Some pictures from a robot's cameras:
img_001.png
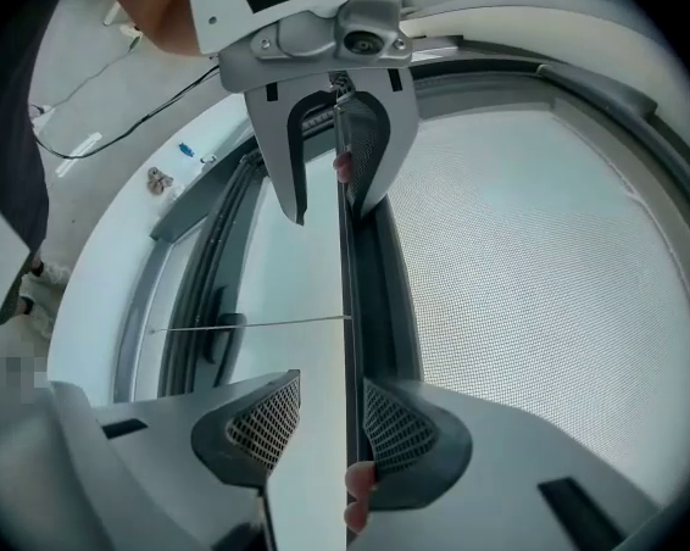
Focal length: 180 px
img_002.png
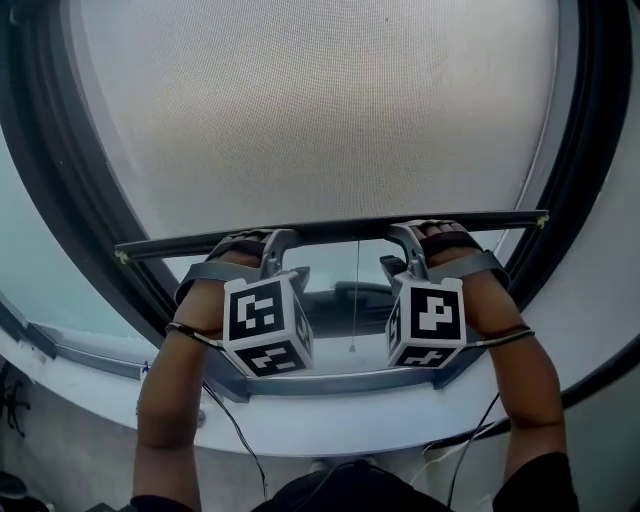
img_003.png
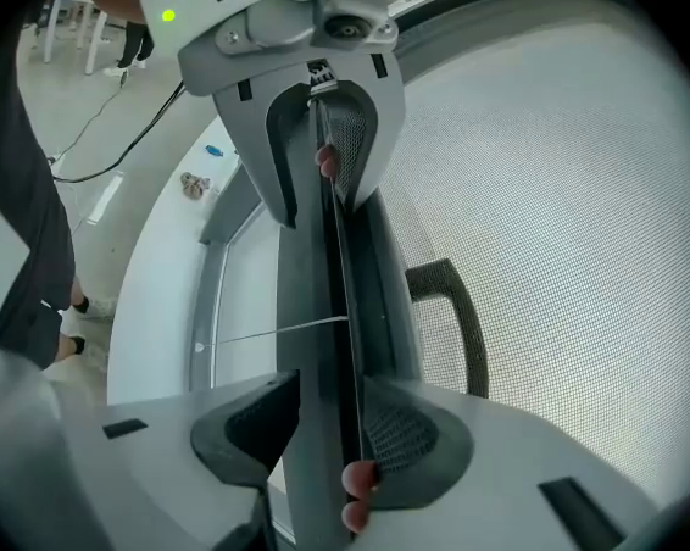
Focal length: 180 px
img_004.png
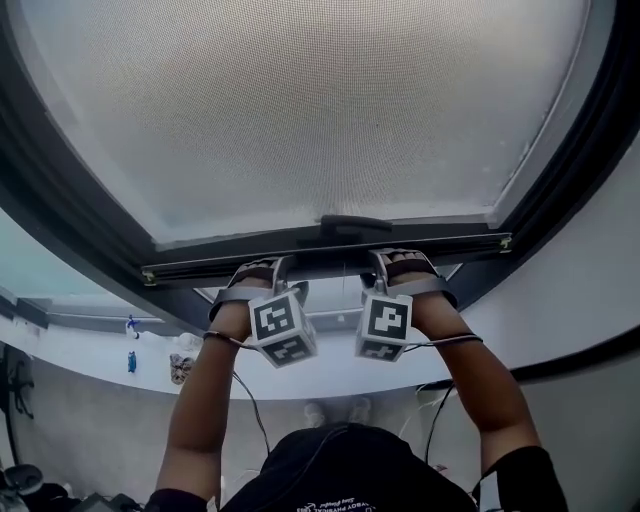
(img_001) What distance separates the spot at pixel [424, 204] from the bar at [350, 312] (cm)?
19.0 cm
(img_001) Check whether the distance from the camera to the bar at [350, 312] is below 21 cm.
Yes
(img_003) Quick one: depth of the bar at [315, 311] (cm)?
13.4 cm
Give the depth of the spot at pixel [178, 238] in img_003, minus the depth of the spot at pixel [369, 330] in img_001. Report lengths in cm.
47.5 cm
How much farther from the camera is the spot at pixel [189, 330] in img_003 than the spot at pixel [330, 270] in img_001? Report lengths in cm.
30.6 cm
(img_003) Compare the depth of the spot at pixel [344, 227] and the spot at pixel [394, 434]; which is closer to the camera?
The spot at pixel [394, 434]
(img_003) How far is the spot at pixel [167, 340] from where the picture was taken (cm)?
47.7 cm
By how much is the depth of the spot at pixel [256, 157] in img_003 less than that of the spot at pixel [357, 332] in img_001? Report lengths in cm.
2.8 cm
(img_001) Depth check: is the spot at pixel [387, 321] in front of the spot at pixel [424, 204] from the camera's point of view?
Yes
